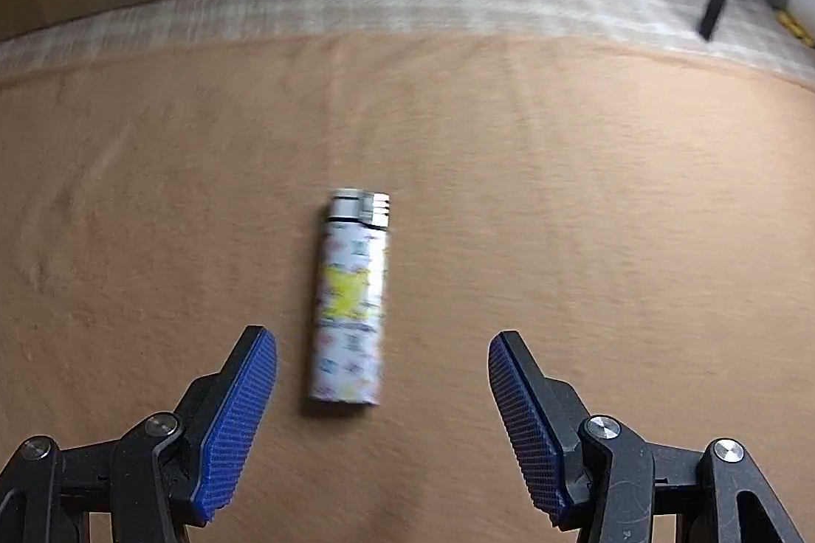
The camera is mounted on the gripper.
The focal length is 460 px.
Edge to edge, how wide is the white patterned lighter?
About 1.0 inches
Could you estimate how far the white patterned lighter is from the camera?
About 6.2 inches
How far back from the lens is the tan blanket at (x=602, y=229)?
About 7.3 inches
